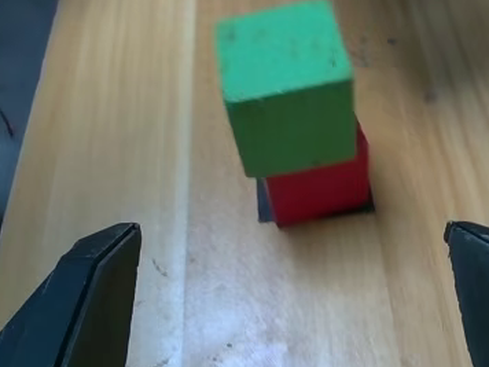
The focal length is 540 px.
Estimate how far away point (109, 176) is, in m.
0.26
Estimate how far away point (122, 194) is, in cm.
25.3
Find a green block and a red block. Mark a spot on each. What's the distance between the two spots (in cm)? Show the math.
Green block: pixel (286, 69), depth: about 17.1 cm
Red block: pixel (337, 187), depth: about 21.5 cm
Offset in the image plane: about 4.2 cm
Depth offset = 21.5 - 17.1 = 4.4 cm
Straight-line distance = sqrt(offset in the image plane^2 + depth offset^2) = sqrt(4.2^2 + 4.4^2) = 6.1 cm
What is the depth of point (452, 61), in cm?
26.3
